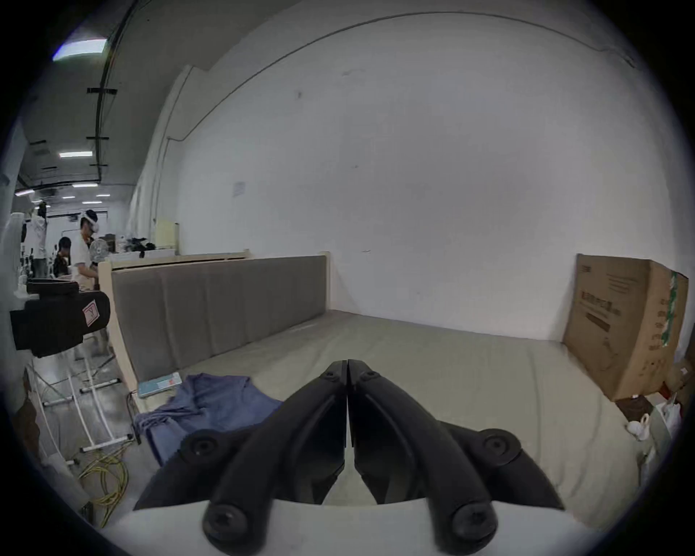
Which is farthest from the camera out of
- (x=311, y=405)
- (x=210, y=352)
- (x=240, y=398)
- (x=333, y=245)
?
(x=333, y=245)

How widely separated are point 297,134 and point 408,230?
1159 mm

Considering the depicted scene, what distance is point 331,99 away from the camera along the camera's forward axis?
1159 mm

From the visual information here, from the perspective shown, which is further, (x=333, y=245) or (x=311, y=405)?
(x=333, y=245)

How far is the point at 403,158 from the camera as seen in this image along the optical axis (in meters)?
1.021

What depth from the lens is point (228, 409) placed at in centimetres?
39.7

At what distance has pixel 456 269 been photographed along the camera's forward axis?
38.57 inches

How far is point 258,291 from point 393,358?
1.997 feet

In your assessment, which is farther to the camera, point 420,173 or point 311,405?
point 420,173

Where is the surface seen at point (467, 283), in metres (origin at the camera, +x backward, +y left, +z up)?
(-0.957, -0.627, -0.027)

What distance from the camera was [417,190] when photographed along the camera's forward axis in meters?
1.017

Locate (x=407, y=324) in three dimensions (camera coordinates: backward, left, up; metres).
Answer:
(-1.091, -0.330, -0.253)

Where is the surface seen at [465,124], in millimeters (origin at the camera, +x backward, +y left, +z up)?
(-809, -655, 854)

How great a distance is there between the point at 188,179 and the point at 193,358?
3.347m

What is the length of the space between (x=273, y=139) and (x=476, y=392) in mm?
2091

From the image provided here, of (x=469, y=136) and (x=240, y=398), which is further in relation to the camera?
(x=469, y=136)

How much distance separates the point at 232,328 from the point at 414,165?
47.24 inches

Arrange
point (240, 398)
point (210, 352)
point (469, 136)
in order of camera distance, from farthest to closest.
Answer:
point (469, 136)
point (210, 352)
point (240, 398)

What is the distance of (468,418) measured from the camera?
1.266ft

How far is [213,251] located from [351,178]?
187.0 centimetres

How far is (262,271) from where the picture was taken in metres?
0.833

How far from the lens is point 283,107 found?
1.365 metres

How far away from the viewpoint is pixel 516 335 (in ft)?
2.752
